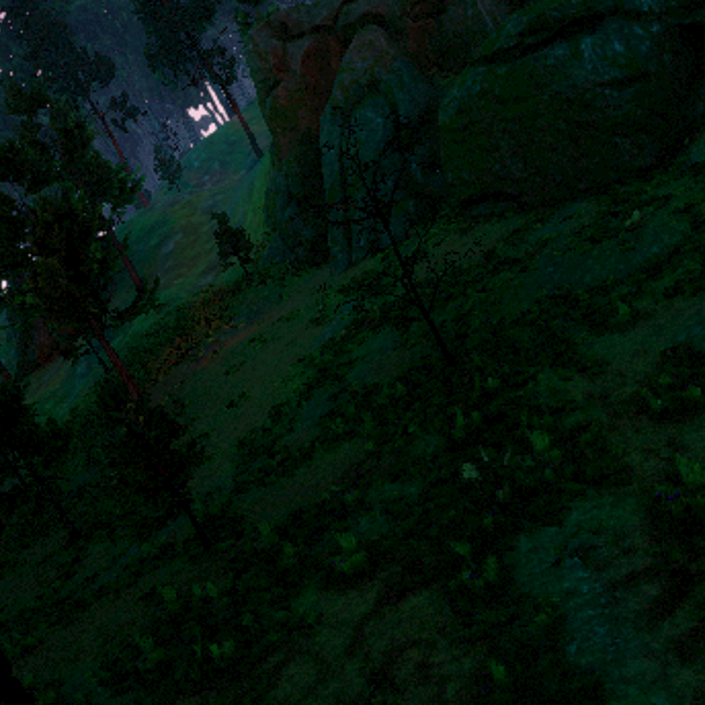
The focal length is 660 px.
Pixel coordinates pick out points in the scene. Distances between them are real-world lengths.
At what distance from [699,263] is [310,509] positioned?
26.9 feet

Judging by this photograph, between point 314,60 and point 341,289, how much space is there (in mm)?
14286

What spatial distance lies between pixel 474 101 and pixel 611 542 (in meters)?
17.5

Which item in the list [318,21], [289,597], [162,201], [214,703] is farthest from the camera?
[162,201]

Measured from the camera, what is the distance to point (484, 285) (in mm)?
16334

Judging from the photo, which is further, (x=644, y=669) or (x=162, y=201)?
(x=162, y=201)

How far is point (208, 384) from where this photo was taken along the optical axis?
77.8 feet

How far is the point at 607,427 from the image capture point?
9519mm

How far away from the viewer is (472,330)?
1578 centimetres

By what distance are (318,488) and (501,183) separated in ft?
43.2

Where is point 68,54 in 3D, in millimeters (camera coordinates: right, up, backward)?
(-29288, 30314, -66264)

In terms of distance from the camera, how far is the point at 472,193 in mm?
22741

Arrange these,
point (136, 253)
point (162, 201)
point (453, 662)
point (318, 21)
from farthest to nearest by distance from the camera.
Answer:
point (162, 201)
point (136, 253)
point (318, 21)
point (453, 662)

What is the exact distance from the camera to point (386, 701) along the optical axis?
5877 mm

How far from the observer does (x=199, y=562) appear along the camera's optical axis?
11.3 meters

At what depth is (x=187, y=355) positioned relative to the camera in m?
26.7

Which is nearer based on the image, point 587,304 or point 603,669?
point 603,669

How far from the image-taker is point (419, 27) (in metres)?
30.8

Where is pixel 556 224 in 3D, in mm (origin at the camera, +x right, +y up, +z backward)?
(5047, 3186, -18506)

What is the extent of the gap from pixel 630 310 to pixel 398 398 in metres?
4.41

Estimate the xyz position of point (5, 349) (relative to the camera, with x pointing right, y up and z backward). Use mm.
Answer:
(-33903, 352, -59503)

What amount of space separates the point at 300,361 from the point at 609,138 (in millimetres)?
9898

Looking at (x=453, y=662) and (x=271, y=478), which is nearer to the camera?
(x=453, y=662)
